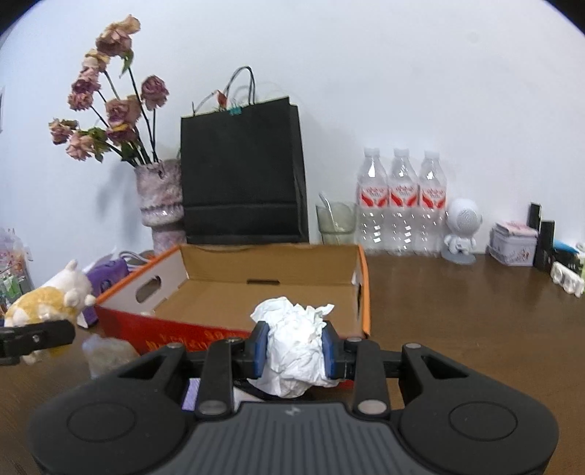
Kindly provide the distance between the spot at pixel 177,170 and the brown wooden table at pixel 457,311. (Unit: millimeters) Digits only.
625
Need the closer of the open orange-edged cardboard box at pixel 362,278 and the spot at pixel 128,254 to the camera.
open orange-edged cardboard box at pixel 362,278
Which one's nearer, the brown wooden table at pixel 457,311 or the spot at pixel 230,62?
brown wooden table at pixel 457,311
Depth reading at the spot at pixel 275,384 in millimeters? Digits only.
123
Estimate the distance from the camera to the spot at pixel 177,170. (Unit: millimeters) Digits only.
564
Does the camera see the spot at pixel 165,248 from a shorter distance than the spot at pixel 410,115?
No
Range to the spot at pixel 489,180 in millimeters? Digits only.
488
